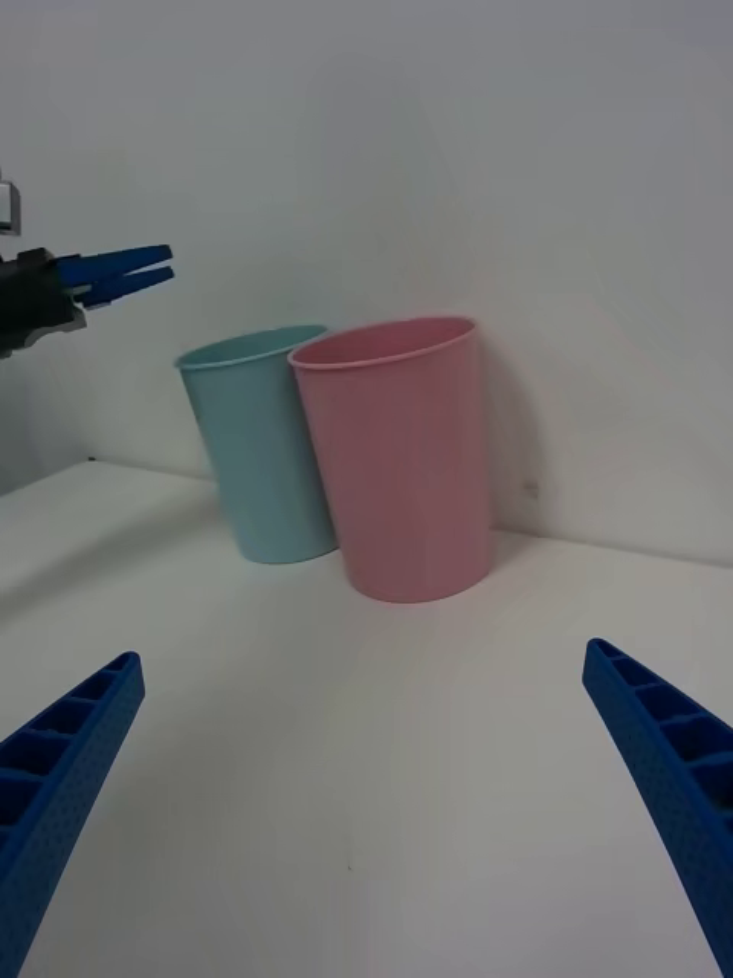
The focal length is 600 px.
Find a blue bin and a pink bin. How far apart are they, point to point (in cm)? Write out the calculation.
Blue bin: at (269, 460), depth ≈ 58.8 cm
Pink bin: at (403, 460), depth ≈ 47.4 cm
Offset in the image plane ≈ 12.3 cm
Depth offset = 58.8 - 47.4 = 11.4 cm
Straight-line distance = √(offset in the image plane² + depth offset²) = √(12.3² + 11.4²) = 16.8 cm
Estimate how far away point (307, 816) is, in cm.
36.2
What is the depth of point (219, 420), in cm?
57.3
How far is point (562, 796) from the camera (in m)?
0.341
